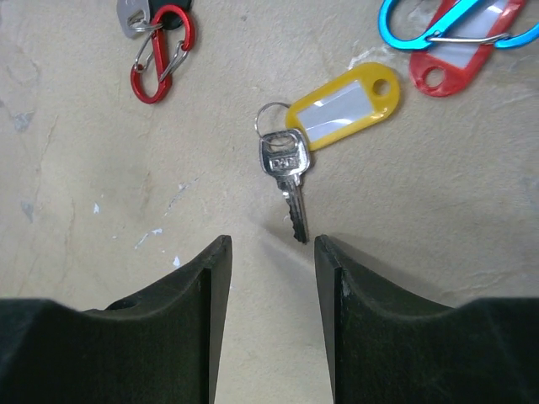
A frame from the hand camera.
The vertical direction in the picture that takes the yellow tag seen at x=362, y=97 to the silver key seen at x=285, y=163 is down.
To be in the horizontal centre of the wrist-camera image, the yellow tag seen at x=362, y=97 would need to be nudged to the left.
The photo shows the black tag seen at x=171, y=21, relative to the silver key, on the left.
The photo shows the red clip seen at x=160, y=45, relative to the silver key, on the left.
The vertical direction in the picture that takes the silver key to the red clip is up.
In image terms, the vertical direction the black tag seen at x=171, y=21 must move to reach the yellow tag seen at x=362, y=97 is down.
